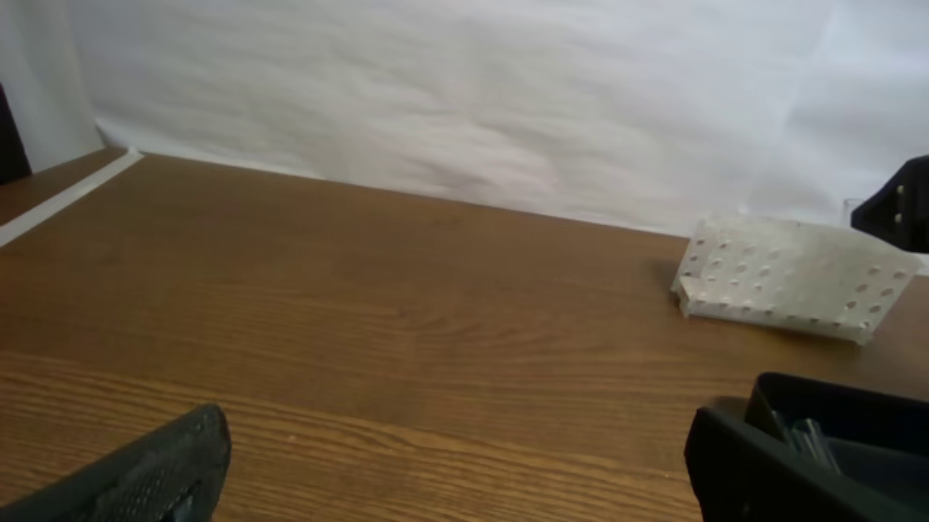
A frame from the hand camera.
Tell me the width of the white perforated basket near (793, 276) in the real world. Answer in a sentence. My estimate is 0.101m.
